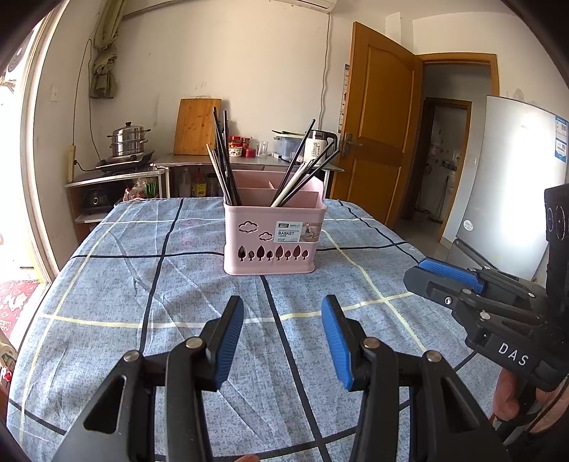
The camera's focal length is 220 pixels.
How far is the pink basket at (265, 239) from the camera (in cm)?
31.5
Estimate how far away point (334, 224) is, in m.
0.546
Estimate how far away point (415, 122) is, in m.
1.429
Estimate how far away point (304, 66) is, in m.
1.323
